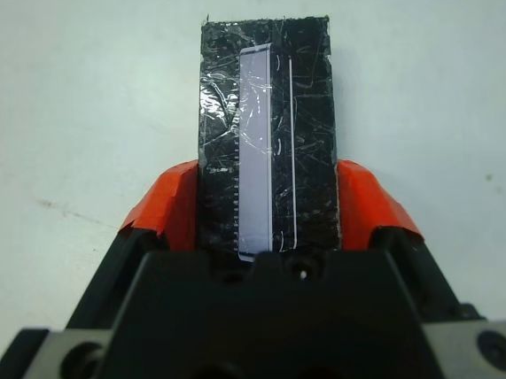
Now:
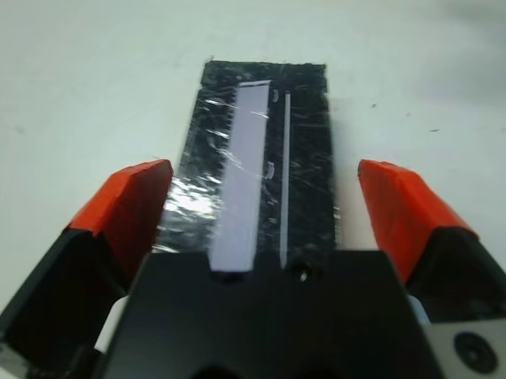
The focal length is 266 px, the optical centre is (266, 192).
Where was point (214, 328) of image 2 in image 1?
on the gripper
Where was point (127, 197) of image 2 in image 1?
on the gripper
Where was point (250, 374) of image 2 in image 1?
on the gripper
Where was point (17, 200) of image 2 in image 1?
out of view
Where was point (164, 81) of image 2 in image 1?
out of view
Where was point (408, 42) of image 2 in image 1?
out of view
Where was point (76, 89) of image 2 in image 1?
out of view
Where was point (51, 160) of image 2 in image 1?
out of view
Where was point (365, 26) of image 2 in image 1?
out of view
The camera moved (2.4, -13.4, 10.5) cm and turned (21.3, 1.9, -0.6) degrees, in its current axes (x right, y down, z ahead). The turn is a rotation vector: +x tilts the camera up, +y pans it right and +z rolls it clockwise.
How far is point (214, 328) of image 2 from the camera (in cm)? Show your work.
In image 1: it moves with the camera, so can't triangulate
Depth ≈ 4.7 cm
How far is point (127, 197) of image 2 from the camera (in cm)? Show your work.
In image 1: it moves with the camera, so can't triangulate
Depth ≈ 8.9 cm
